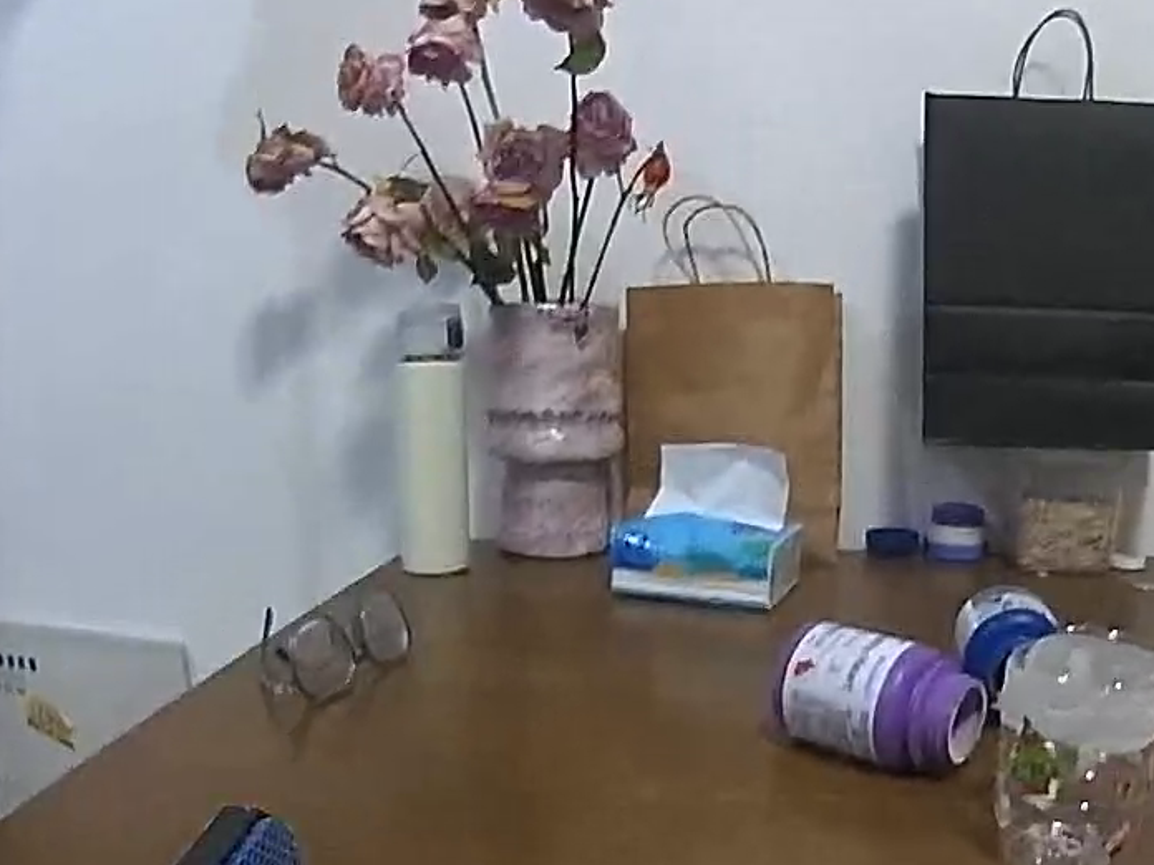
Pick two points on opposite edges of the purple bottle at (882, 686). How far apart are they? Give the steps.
Physical span: about 6.3 cm
Edges: (862, 761), (897, 636)
Span in the image = sqrt((897 - 862)^2 + (761 - 636)^2) = 130 px
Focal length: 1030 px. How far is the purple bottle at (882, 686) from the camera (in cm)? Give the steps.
Distance from the camera = focal length * physical span / span in the image = 1030 * 6.3 / 130 = 49.9 cm
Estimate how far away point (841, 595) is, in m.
0.842
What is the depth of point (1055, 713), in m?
0.373
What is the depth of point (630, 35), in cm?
96.0
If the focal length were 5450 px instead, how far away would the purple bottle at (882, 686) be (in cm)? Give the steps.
Distance from the camera = focal length * physical span / span in the image = 5450 * 6.3 / 130 = 264.1 cm
